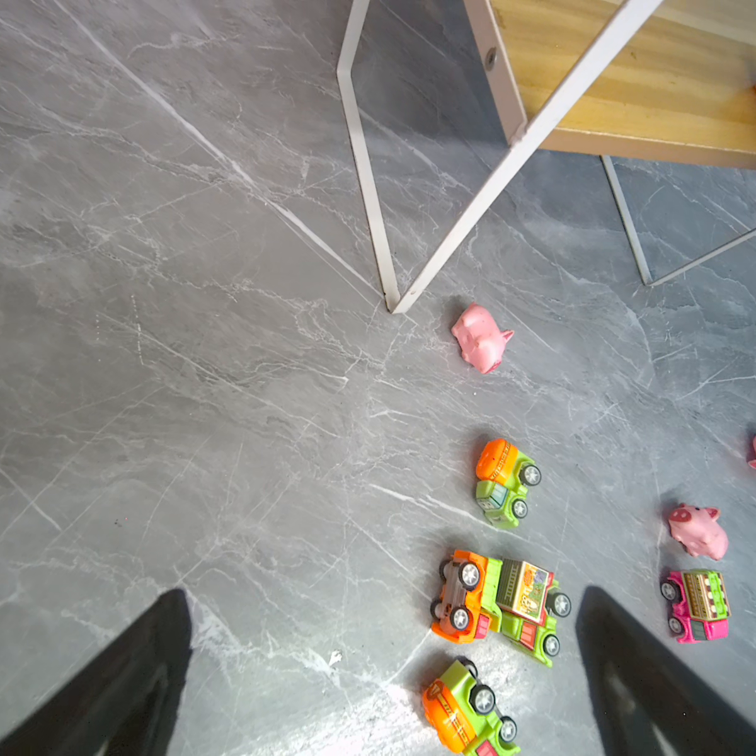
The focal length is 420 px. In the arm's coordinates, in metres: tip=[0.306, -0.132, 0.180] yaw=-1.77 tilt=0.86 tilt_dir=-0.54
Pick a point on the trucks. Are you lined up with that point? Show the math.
Trucks: at (503, 603)
Where the gripper would land, going straight down: (283, 559)
Error right in the picture ≈ 0.131 m
Error up in the picture ≈ -0.027 m
Picture right, in the arm's axes = (cos(yaw), sin(yaw)) = (cos(-1.77), sin(-1.77)) = (-0.198, -0.980)
Picture up, in the arm's axes = (-sin(yaw), cos(yaw)) = (0.980, -0.198)
Move = error right · picture right + error up · picture up = 0.131 · (-0.198, -0.980) + (-0.027) · (0.980, -0.198) = (-0.052, -0.123) m
Goal = tip + move = (0.306, -0.132) + (-0.052, -0.123) = (0.254, -0.255) m
Distance to move = √((-0.052)² + (-0.123)²) = 0.134 m
Lined up (within 0.02 m)? 0.134 ≥ 0.02, so no
